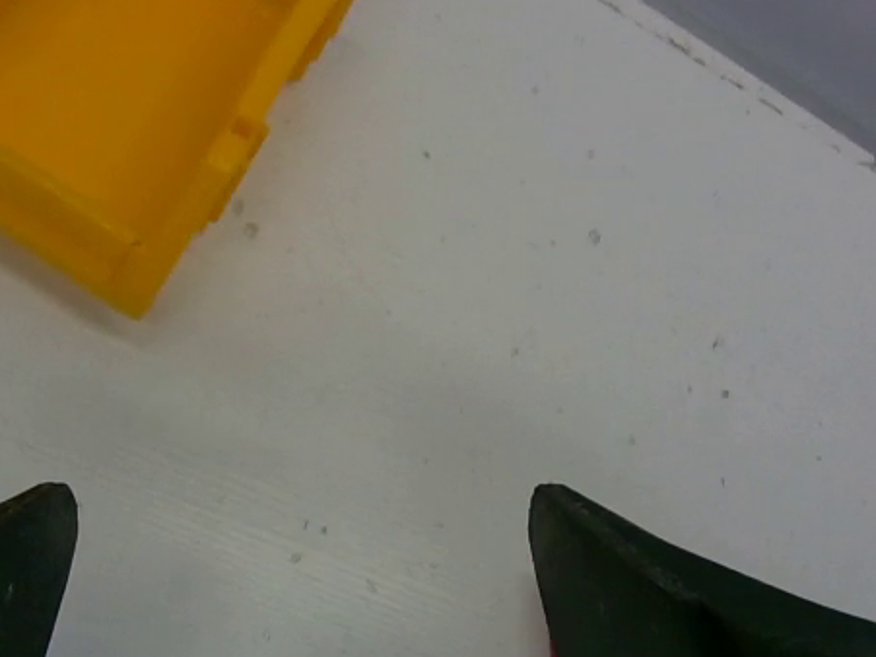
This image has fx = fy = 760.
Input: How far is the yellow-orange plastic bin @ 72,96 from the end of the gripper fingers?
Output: 23.5 centimetres
